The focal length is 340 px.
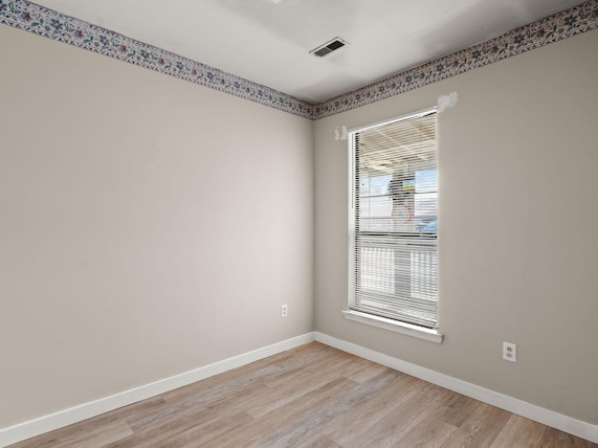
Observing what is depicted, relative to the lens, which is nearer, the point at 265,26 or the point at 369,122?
the point at 265,26

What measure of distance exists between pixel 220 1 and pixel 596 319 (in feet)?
9.52

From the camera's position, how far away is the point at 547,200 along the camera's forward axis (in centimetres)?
219

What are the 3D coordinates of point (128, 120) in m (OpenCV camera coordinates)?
(-1.22, -0.74, 2.41)

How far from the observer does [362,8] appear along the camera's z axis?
2.09m

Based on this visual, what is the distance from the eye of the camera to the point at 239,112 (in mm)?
3066

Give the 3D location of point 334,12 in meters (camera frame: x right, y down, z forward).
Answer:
(0.22, -1.32, 2.12)

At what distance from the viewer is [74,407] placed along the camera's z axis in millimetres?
2156

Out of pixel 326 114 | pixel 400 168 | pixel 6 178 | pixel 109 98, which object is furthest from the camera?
pixel 326 114

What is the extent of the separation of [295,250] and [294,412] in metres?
1.61

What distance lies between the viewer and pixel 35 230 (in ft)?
6.70

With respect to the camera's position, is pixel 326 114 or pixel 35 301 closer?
pixel 35 301

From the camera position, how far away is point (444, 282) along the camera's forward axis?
2691 millimetres

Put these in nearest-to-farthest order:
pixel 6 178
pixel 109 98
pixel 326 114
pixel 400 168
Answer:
pixel 6 178
pixel 109 98
pixel 400 168
pixel 326 114

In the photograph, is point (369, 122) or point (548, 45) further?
point (369, 122)

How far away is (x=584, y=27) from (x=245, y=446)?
3.19 meters

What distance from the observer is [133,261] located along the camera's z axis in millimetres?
2432

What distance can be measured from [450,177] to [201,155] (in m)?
2.00

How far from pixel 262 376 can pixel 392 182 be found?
2024mm

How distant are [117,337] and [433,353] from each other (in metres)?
2.38

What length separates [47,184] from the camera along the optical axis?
2086mm

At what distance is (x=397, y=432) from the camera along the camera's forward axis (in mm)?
2093

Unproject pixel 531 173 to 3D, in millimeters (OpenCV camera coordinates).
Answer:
(1531, -335, 2257)
